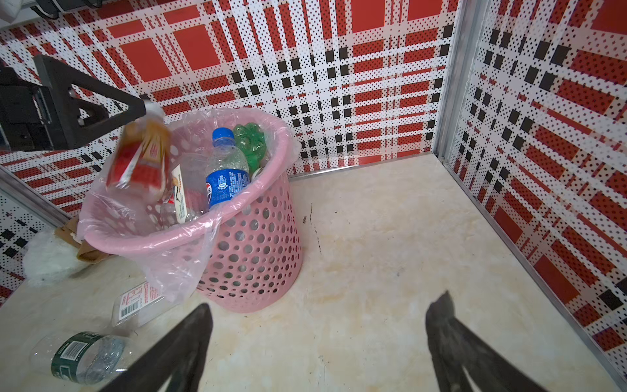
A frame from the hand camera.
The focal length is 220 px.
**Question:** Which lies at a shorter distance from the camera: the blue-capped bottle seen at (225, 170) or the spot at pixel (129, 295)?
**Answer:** the blue-capped bottle seen at (225, 170)

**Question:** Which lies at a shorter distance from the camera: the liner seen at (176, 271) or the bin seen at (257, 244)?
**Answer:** the liner

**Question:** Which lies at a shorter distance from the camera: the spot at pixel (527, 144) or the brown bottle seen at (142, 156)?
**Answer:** the brown bottle seen at (142, 156)

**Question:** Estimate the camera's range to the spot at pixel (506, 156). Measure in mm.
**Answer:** 415 millimeters

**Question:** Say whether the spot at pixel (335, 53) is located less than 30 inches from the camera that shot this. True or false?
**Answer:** true

